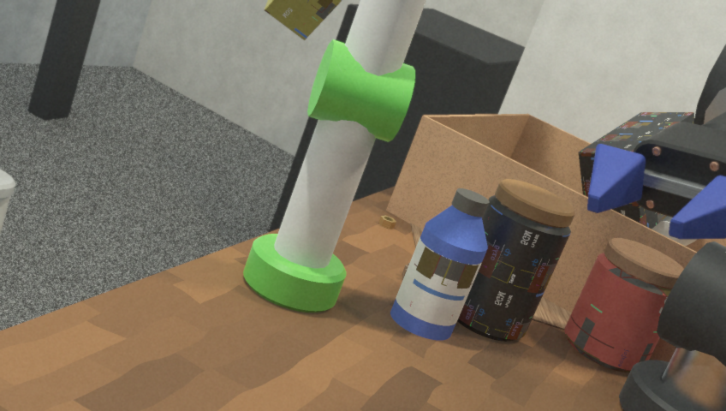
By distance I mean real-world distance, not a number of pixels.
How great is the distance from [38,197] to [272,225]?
694 mm

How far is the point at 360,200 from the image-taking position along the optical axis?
3.983ft

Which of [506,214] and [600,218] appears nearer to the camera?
[506,214]

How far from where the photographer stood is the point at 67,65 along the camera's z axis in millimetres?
3664

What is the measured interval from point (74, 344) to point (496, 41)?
2.624 metres

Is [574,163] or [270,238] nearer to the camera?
[270,238]

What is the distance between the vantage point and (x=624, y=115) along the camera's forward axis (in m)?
1.612

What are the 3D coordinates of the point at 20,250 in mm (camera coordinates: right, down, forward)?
(-888, 116, 2706)

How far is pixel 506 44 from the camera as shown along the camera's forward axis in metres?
3.218

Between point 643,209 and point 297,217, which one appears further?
point 643,209

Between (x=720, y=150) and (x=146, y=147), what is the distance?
3383 millimetres

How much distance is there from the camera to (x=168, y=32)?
4646mm

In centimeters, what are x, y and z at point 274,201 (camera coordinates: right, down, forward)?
(-31.7, -1.4, 374.5)

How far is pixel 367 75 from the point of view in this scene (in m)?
0.822

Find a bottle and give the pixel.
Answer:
(443, 268)

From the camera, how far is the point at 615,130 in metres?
1.198

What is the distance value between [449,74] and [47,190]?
4.162 ft

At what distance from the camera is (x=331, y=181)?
33.50 inches
